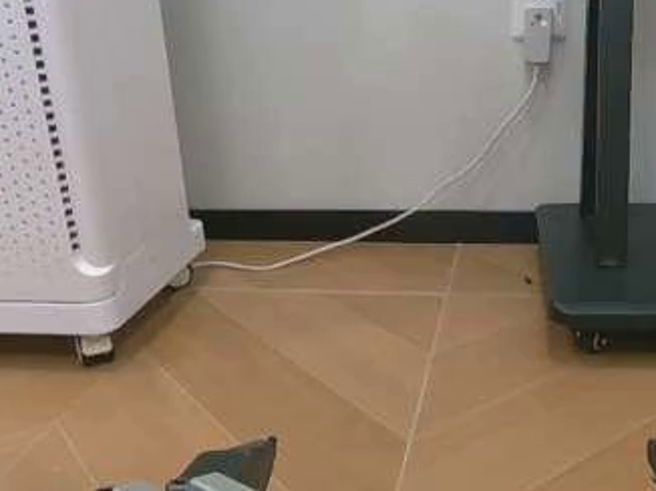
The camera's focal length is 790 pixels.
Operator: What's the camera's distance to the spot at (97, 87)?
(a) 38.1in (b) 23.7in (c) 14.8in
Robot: (a)
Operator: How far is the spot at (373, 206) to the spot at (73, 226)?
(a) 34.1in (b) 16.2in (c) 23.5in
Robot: (c)
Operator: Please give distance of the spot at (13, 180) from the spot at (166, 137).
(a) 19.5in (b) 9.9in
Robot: (b)
